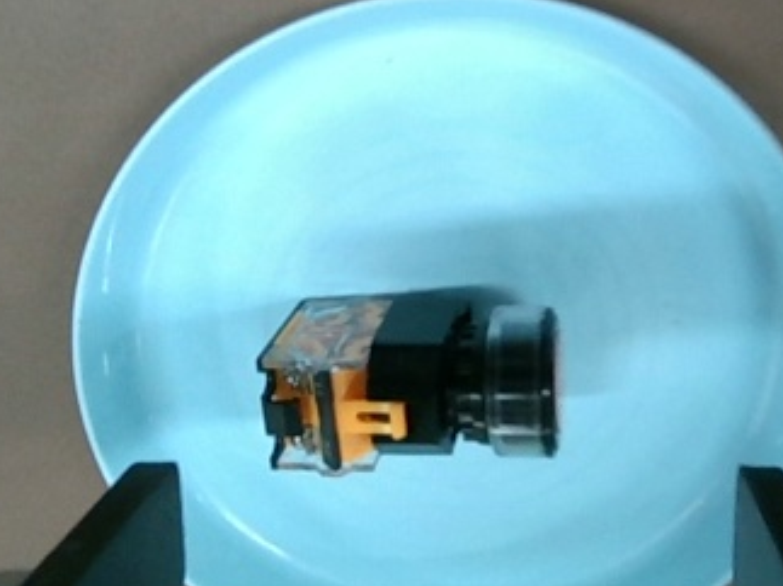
Question: Need to know how long the orange switch is before moving on. Measure in inches.
Answer: approximately 2.6 in

Question: Give the depth of the orange switch relative to the camera. Measure in inches.
Answer: approximately 8.2 in

Question: How far is the orange switch at pixel (413,383) located from the blue plate at pixel (461,105)? Measure in inches.
Answer: approximately 2.6 in

